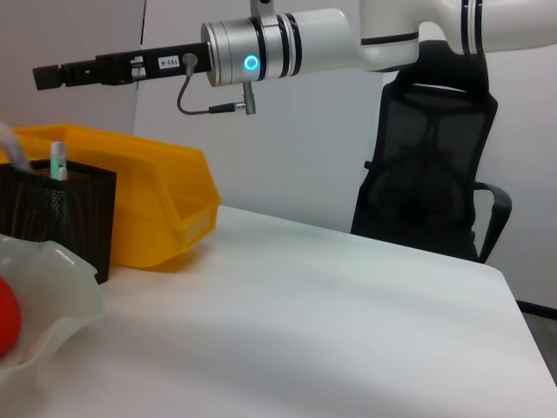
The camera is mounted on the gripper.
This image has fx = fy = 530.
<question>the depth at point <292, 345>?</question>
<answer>Its depth is about 0.453m.</answer>
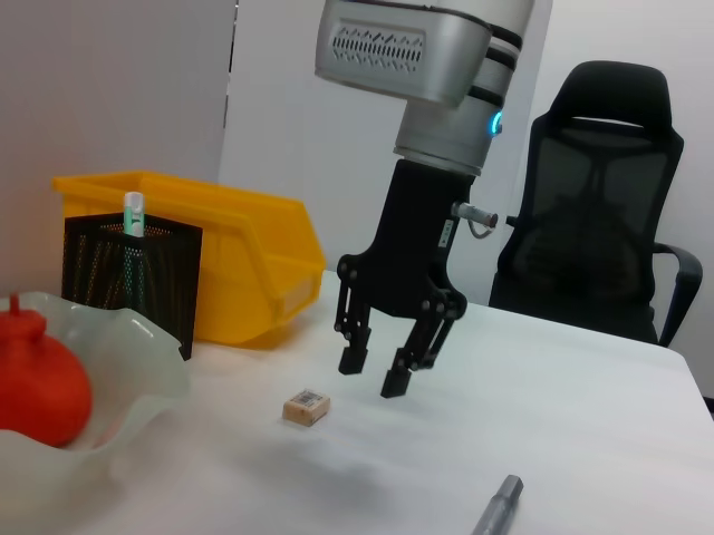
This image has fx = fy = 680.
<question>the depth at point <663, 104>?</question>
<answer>Its depth is about 2.151m.</answer>
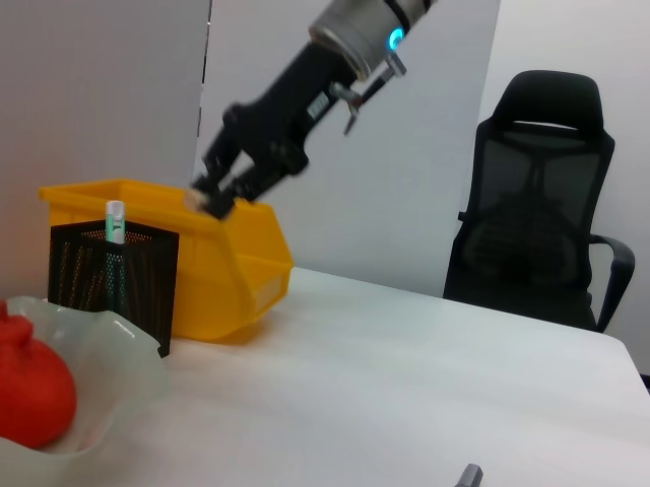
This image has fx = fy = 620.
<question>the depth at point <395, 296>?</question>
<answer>Its depth is about 0.818m.</answer>
